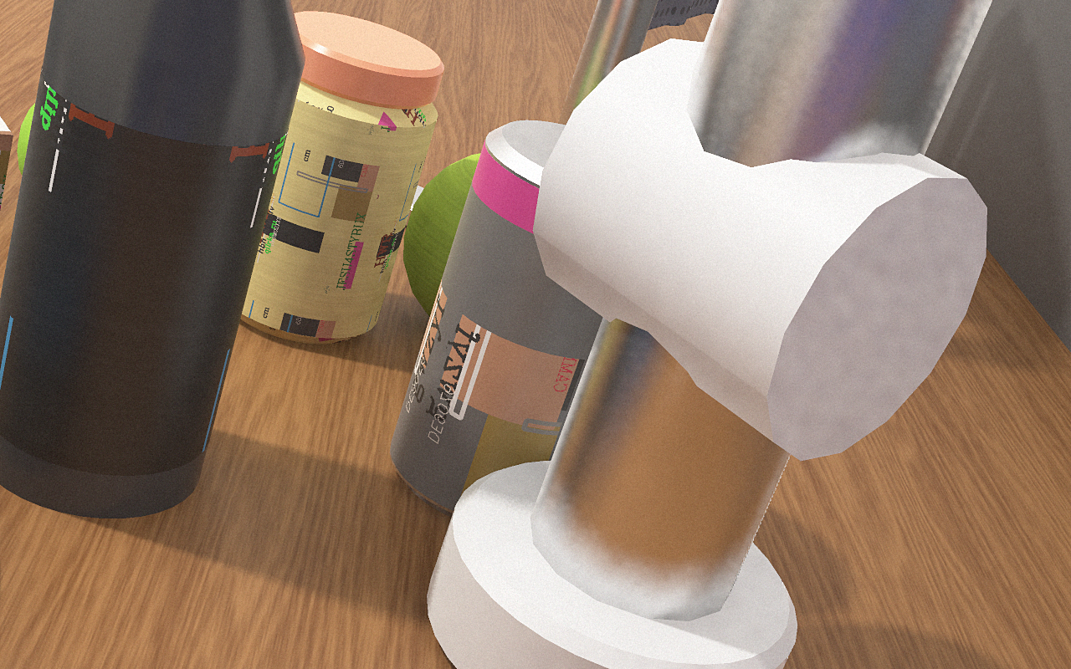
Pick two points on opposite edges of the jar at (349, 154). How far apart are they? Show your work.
Actual size ≈ 12.2 cm
Edges: (316, 343), (373, 23)
Apparent size = √((373 − 316)² + (343 − 23)²) = 325 px
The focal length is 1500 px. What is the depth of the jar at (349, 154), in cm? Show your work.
Distance = focal length × actual size / apparent size = 1500 × 12.2 / 325 = 56.3 cm
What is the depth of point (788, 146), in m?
0.354
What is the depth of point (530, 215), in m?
0.445
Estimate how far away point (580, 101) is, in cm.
65.6
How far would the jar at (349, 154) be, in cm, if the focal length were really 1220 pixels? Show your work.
Distance = focal length × actual size / apparent size = 1220 × 12.2 / 325 = 45.8 cm
